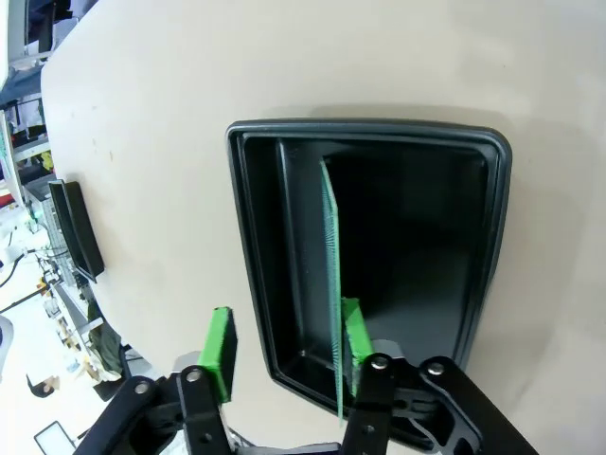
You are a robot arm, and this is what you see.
Relative to the surface at (472, 209), how far back does the surface at (252, 274) sit (millimetres)? Number only.

68

Relative to the surface at (273, 167), how far back does the surface at (30, 344) sit (millimetres)? Number only.

1517

Relative to the surface at (495, 102), how far back does the surface at (140, 120) sit (millimetres)? Number only.

165

Tell me the distance from the viewpoint to the surface at (8, 284). Answer in millimetres. Number only.

1742

What's the distance between the surface at (273, 167) and the surface at (252, 274) (millimetres)? Number only.

65

